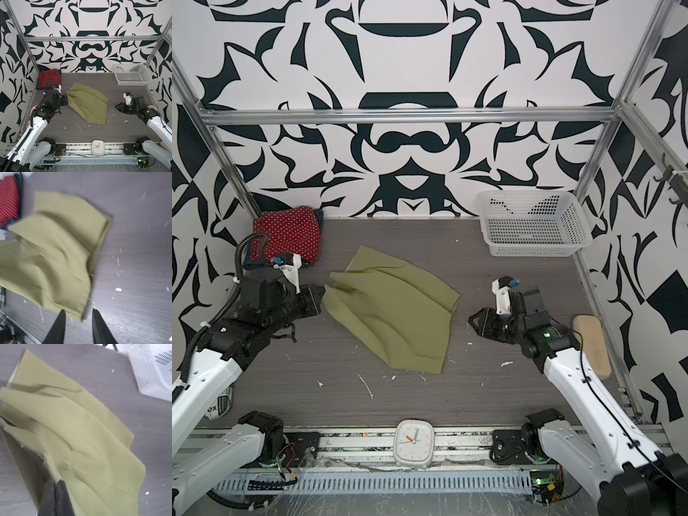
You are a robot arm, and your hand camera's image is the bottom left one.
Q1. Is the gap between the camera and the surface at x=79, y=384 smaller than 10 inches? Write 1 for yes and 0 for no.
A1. 0

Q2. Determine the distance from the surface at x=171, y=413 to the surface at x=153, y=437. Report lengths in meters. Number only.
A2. 0.198

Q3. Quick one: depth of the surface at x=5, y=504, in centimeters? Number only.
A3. 24.8

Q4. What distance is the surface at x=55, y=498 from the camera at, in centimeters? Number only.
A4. 8.0

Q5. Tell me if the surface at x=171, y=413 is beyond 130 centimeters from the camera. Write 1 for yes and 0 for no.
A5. 0

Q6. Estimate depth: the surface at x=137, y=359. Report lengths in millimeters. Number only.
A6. 604

